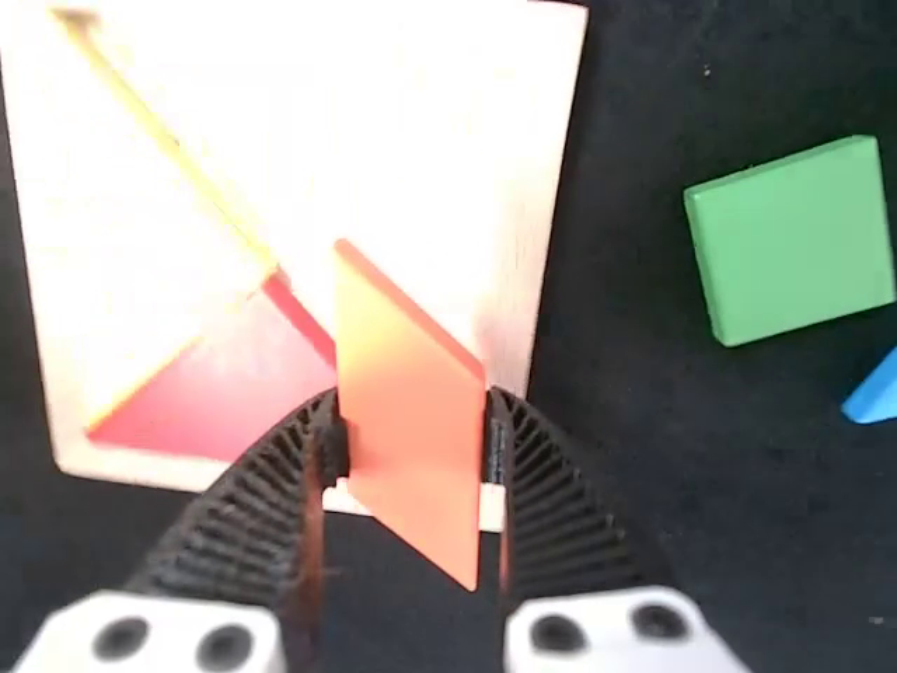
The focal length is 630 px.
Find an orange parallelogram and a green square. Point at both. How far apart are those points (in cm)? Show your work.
Orange parallelogram: pixel (407, 359), depth: about 12.1 cm
Green square: pixel (791, 239), depth: about 13.4 cm
Gap in the image plane: about 8.3 cm
Depth gap = 13.4 - 12.1 = 1.3 cm
Total distance = sqrt(gap in the image plane^2 + depth gap^2) = sqrt(8.3^2 + 1.3^2) = 8.4 cm
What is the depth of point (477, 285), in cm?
14.9
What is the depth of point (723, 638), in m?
0.18
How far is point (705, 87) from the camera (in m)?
0.13
